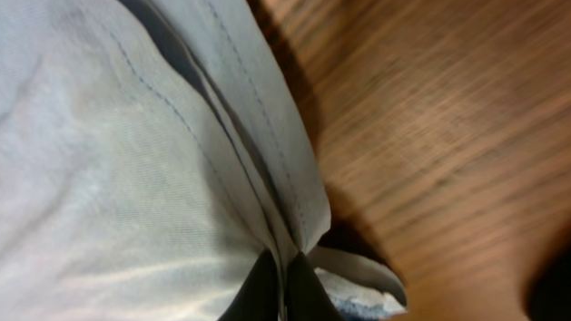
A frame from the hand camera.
1. depth of the spot at (456, 168)
Report lengths in mm.
107 mm
2. The spot at (481, 219): less than 300 mm from camera?
yes
3. Can you tell if the spot at (39, 123) is closer to the camera than the spot at (366, 260)?
yes
4. At what distance from the camera does the spot at (344, 209) appear? Report lengths in mm.
124 mm
5. Given 40 mm, is the spot at (102, 76) nearer the camera than that?
no
6. Distance between the spot at (425, 29) and the spot at (366, 260) please
Report lengths in mm.
100 mm
